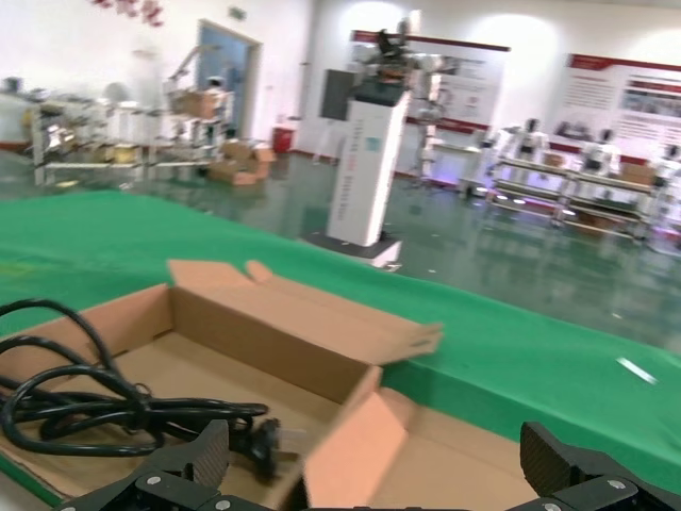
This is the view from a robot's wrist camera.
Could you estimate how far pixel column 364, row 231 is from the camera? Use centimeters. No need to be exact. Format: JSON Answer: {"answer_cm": 254}
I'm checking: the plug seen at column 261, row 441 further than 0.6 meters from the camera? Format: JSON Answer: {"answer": false}
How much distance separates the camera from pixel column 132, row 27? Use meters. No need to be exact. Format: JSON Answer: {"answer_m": 4.49}
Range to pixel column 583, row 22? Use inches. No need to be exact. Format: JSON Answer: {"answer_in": 207}
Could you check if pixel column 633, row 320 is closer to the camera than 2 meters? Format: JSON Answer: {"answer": false}
